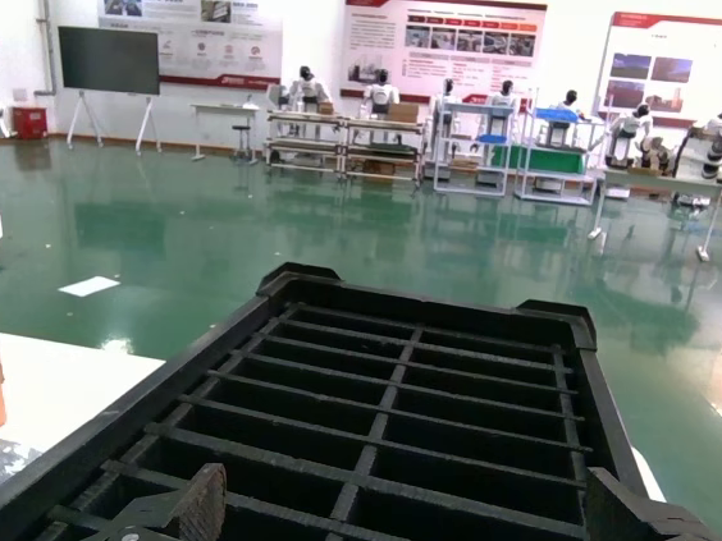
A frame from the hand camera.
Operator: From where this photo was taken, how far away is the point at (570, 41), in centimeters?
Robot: 566.8 centimeters
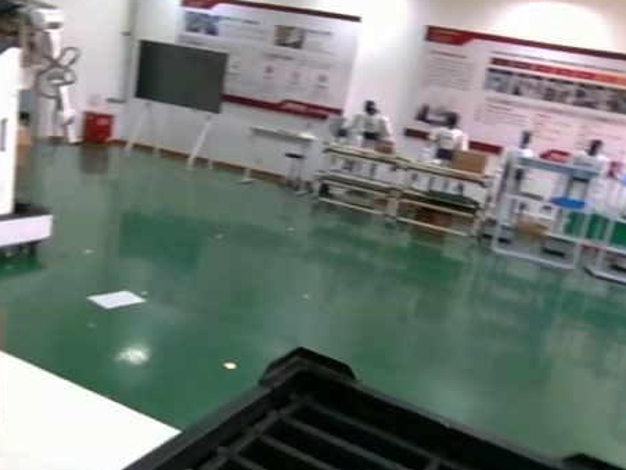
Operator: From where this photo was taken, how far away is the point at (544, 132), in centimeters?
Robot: 612.2 centimeters
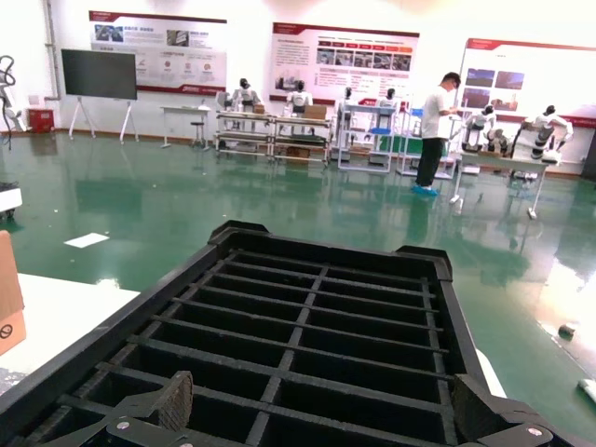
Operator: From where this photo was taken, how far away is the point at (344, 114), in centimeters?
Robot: 615.3 centimeters
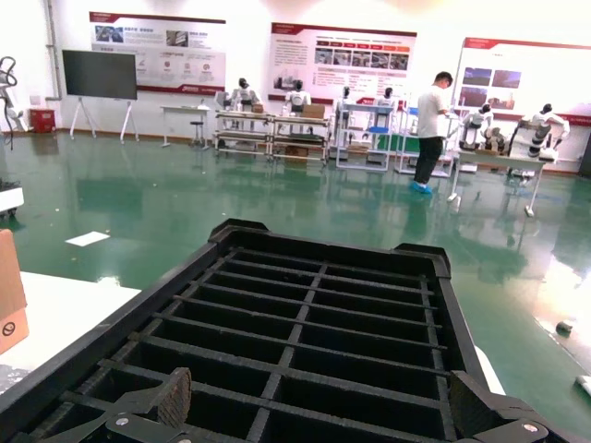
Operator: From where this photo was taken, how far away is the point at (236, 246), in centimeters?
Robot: 56.7 centimeters
